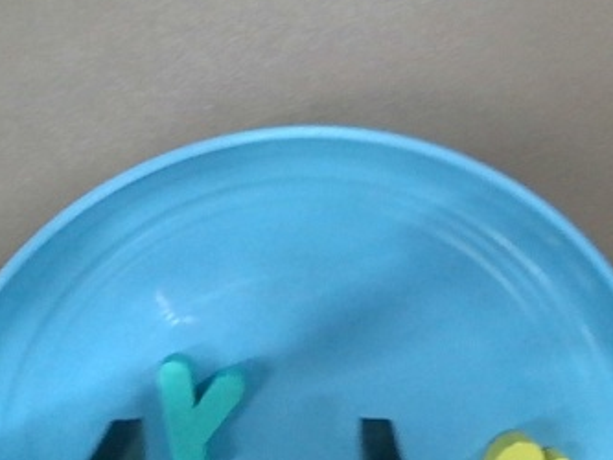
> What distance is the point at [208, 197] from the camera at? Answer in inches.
Approx. 7.2 in
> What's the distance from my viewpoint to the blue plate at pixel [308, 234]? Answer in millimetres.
Approx. 190 mm
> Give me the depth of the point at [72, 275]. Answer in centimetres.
Approx. 18.4 cm
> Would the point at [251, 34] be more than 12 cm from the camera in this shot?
Yes
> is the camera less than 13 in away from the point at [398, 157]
Yes
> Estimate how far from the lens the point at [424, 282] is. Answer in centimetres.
Approx. 19.5 cm
